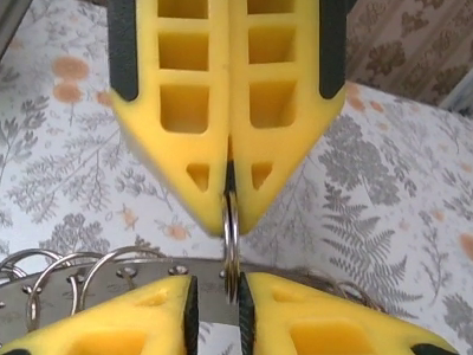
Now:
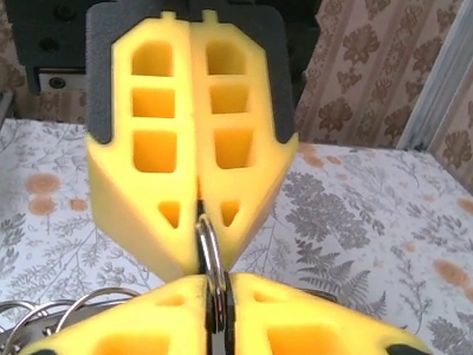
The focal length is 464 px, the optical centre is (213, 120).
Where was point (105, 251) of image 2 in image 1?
[128, 155]
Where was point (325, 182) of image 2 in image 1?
[364, 129]
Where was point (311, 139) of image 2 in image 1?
[355, 78]
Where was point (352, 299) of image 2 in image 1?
[373, 258]
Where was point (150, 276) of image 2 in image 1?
[170, 195]
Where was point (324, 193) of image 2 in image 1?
[361, 140]
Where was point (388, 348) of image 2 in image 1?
on the gripper
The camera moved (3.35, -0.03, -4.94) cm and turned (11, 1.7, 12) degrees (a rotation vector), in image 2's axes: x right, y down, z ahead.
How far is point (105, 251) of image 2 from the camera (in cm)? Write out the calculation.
Same point in image 1: (128, 155)
Lens distortion: small
Corrected for the turn = (128, 155) rotated by (-11, -1.7, -12) degrees = (129, 266)
Disparity in x = 129 - 105 = 24 px
Pixels from centre = 129 - 213 = -84 px
Depth = (focal length · move right - pixels from centre · move ahead) / disparity = (464 · 3.35 - (-84) · (-4.94)) / 24 = (1554.4 - 414.96) / 24 = 1139.44 / 24 = 47.5 cm
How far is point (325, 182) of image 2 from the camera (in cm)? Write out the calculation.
Same point in image 1: (364, 129)
Lens distortion: small
Corrected for the turn = (364, 129) rotated by (-11, -1.7, -12) degrees = (359, 188)
Disparity in x = 359 - 325 = 34 px
Pixels from centre = 359 - 213 = 146 px
Depth = (focal length · move right - pixels from centre · move ahead) / disparity = (464 · 3.35 - 146 · (-4.94)) / 34 = (1554.4 - (-721.24)) / 34 = 2275.64 / 34 = 66.9 cm
